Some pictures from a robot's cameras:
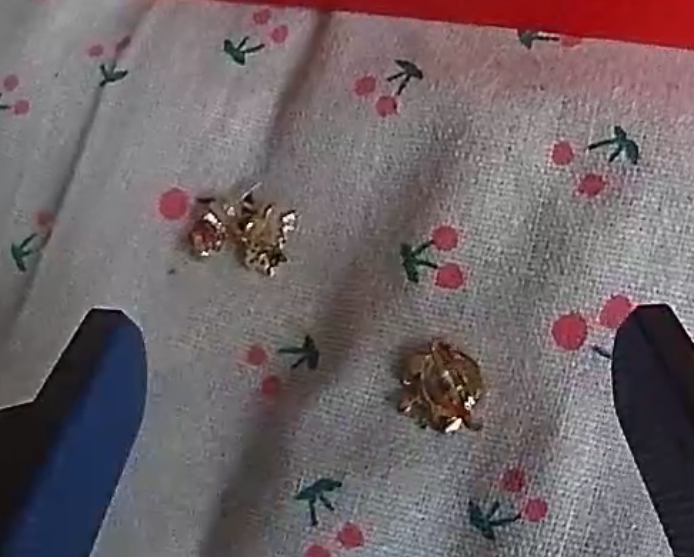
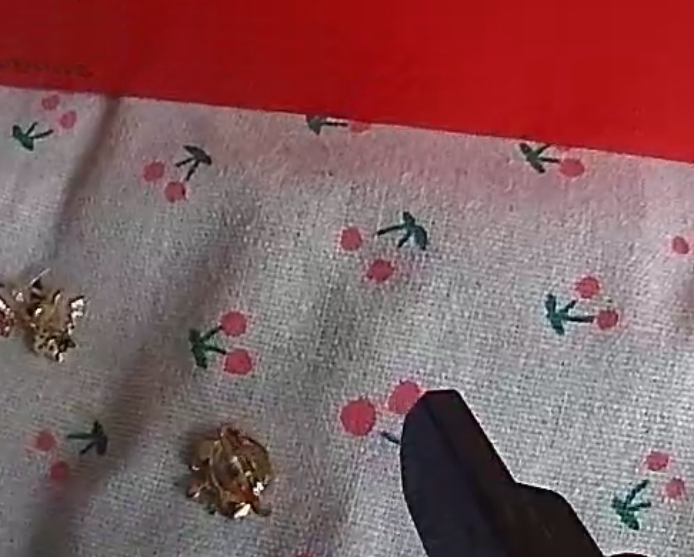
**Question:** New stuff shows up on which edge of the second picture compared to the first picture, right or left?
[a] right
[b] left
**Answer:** a

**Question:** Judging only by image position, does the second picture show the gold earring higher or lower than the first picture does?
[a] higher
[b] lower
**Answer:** b

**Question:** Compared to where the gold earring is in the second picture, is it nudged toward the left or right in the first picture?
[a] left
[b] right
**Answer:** b

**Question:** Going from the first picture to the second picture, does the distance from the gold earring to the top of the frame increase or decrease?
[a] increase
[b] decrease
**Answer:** a

